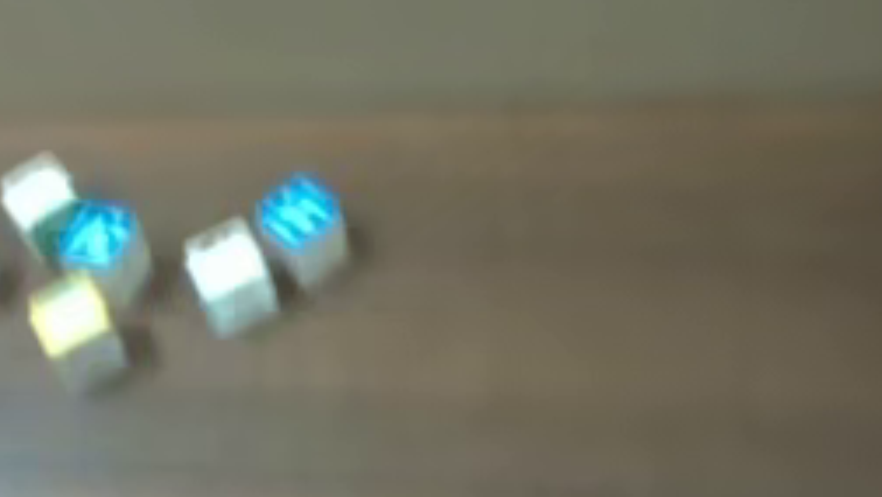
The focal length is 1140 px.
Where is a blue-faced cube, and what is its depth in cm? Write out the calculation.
Location: (299, 211)
Endpoints: (277, 186), (338, 272)
Size in the image = sqrt((338 - 277)^2 + (272 - 186)^2) = 105 px
Real size ≈ 4.9 cm
Distance = focal length * real size / size in the image = 1140 * 4.9 / 105 = 53.2 cm
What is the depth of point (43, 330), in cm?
50.0
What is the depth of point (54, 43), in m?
0.610
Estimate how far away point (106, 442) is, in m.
0.491
